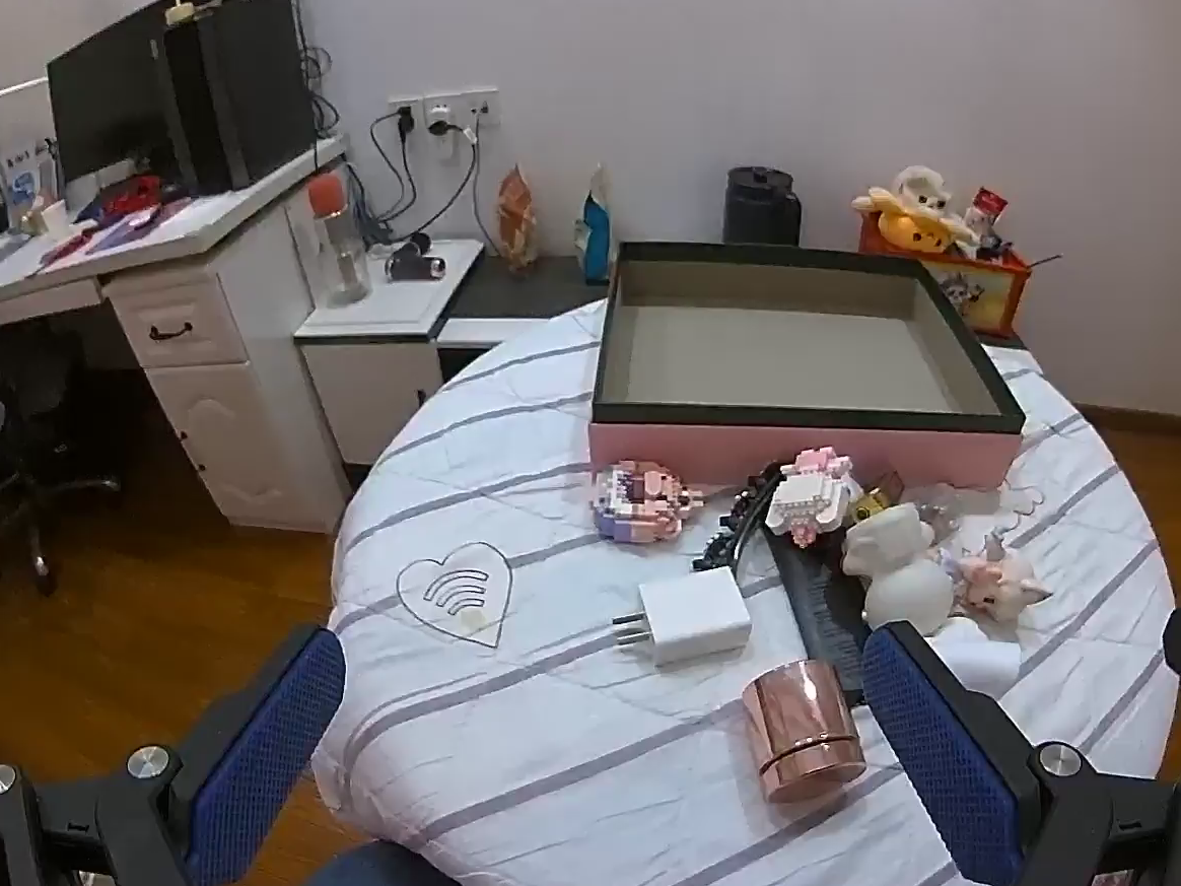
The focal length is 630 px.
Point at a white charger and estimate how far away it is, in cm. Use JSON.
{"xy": [689, 615], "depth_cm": 29.9}
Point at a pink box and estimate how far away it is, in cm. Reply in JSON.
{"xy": [740, 359], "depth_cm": 48.6}
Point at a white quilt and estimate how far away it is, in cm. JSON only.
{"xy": [581, 785], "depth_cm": 25.0}
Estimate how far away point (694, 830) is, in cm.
23.1
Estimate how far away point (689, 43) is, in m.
1.046
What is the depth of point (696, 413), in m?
0.361
